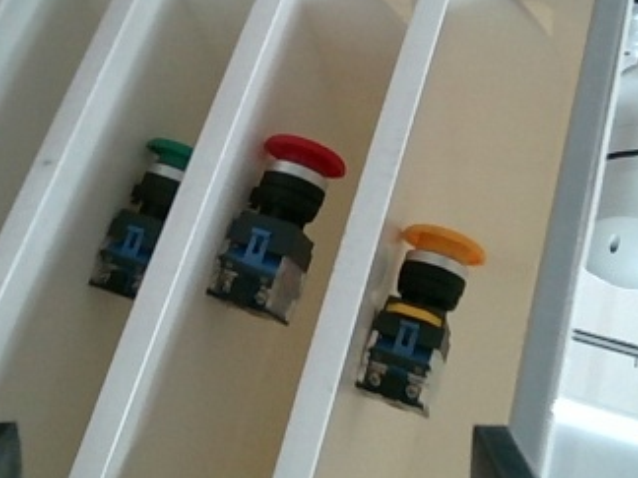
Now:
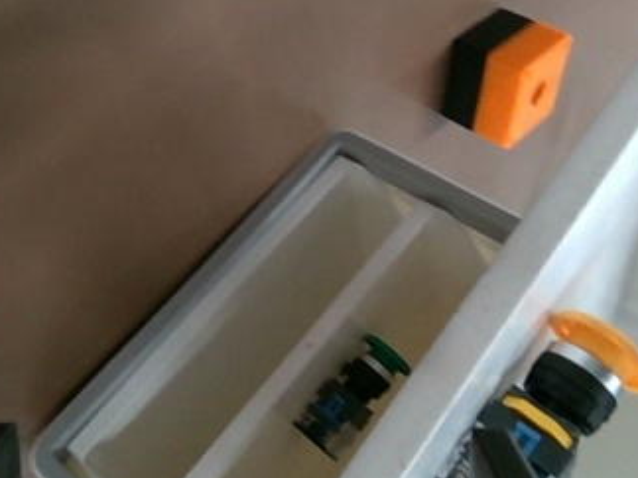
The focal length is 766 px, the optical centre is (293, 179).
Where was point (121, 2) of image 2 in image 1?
out of view
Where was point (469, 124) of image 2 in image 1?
out of view
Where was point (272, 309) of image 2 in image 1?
[16, 156]
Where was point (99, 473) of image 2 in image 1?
out of view
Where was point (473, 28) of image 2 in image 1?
out of view
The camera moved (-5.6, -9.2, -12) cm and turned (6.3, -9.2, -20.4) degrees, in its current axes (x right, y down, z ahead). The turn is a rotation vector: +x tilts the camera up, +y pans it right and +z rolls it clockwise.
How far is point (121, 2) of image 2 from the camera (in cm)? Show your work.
Same point in image 1: out of view, so can't triangulate
Depth ≈ 33.5 cm
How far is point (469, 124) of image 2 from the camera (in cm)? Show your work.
Same point in image 1: out of view, so can't triangulate
Depth ≈ 62.2 cm
